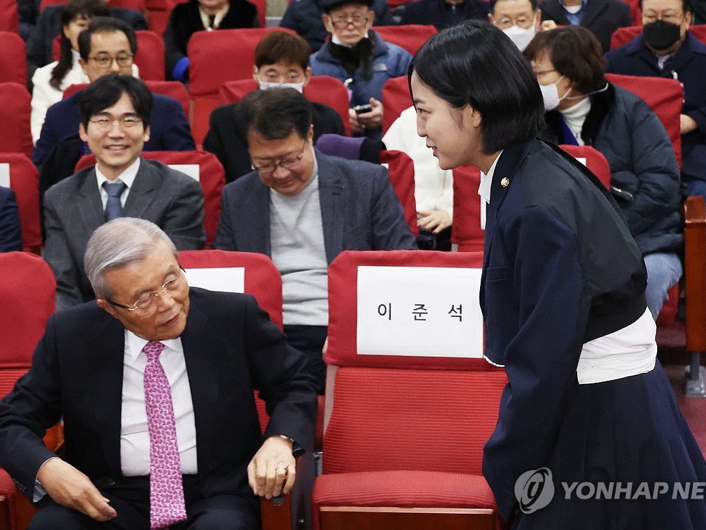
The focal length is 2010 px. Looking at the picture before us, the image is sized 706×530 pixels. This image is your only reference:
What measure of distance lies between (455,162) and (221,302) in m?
1.35

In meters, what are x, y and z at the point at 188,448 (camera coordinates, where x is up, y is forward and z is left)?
(-0.37, 4.06, 0.33)

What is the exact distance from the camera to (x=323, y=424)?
15.4 ft

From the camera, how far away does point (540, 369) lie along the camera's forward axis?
2.67m

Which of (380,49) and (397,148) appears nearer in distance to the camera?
(397,148)

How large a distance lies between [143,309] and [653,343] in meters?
1.19

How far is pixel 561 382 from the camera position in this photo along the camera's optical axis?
269cm

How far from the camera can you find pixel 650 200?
6310 mm

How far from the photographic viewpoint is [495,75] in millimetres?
2731

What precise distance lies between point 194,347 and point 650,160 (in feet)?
8.90

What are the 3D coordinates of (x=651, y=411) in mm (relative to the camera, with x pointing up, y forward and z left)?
(-211, 2892, -430)

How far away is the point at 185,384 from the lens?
4.10 metres

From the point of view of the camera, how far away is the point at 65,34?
891 centimetres

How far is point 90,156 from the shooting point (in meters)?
6.33

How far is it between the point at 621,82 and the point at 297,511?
10.8ft

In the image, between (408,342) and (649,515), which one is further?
(408,342)

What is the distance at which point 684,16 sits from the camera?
7808 mm

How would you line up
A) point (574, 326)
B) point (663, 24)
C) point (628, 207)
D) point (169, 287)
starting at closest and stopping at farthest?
1. point (574, 326)
2. point (169, 287)
3. point (628, 207)
4. point (663, 24)

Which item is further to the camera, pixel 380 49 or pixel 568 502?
pixel 380 49

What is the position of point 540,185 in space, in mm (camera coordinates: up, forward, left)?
(108, 2737, -256)

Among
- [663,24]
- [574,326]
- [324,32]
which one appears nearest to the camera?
[574,326]

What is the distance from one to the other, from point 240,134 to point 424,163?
55.2 inches

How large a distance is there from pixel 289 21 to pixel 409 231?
456cm
